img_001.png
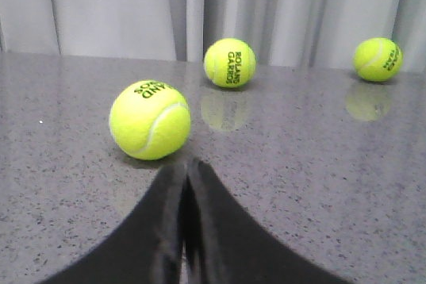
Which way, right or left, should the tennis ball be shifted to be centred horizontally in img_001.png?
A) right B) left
A
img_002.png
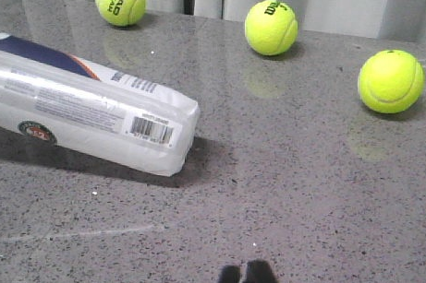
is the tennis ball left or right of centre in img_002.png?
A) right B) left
A
